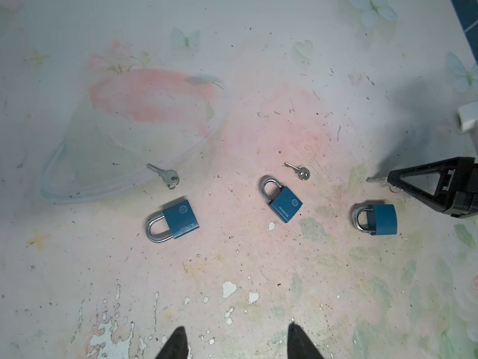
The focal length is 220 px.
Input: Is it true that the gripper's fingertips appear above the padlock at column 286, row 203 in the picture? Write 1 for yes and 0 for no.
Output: 0
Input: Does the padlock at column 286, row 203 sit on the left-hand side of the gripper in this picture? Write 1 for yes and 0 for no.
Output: 0
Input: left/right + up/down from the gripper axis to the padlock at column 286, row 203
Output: right 7.4 cm, down 4.1 cm
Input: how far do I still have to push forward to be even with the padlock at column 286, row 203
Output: approximately 21.3 cm
